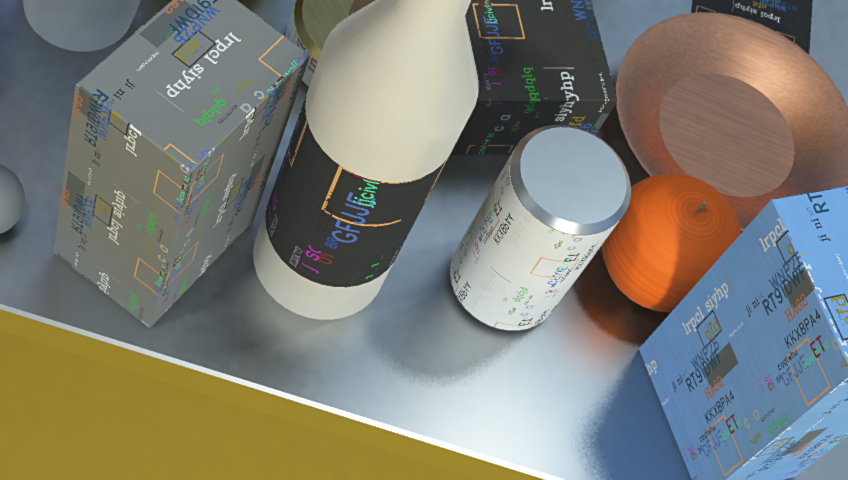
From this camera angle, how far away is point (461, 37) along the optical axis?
2.304ft

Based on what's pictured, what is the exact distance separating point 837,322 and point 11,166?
1.467 feet

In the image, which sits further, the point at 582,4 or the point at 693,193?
the point at 582,4

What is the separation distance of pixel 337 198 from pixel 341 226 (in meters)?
0.02

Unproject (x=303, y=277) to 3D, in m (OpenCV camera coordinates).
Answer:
(-0.064, 0.020, 0.843)

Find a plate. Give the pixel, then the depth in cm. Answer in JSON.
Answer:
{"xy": [732, 110], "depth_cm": 102.5}

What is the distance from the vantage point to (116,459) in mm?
1773

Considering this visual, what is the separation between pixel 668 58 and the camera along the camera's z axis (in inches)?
40.23

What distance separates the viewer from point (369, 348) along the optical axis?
34.57 inches

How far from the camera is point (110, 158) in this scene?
0.75 metres

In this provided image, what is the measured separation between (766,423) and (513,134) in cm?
24.0

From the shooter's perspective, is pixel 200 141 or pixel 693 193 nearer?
pixel 200 141

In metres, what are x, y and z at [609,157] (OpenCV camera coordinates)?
(0.097, -0.043, 0.830)

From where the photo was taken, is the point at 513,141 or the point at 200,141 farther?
the point at 513,141

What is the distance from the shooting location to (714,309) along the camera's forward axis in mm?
840

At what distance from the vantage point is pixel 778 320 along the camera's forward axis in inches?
30.98

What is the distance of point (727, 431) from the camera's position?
0.85 m

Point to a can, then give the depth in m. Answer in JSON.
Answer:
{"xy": [539, 226], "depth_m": 0.808}

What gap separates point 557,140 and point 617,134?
0.18 m
